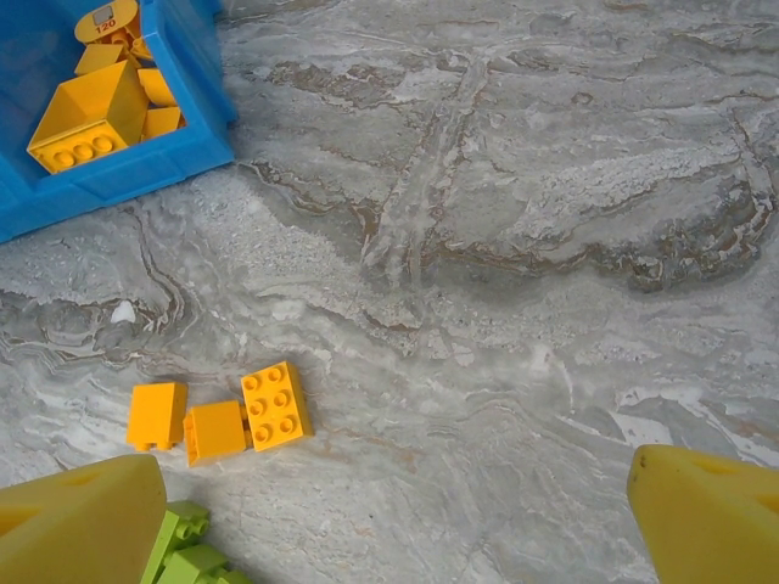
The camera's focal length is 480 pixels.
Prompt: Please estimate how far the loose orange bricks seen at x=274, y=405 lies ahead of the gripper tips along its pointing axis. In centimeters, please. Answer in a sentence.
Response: Measured along the approach axis, the fingertips are short of the loose orange bricks seen at x=274, y=405 by 16.1 centimeters.

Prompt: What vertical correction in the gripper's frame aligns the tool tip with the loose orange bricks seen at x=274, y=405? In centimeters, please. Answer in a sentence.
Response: The TCP, moving up or down in the gripper's own frame to center on the loose orange bricks seen at x=274, y=405, needs to go 11.2 centimeters down.

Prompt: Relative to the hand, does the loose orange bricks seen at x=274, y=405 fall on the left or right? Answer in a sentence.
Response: The side of the gripper that the loose orange bricks seen at x=274, y=405 is on is the left.

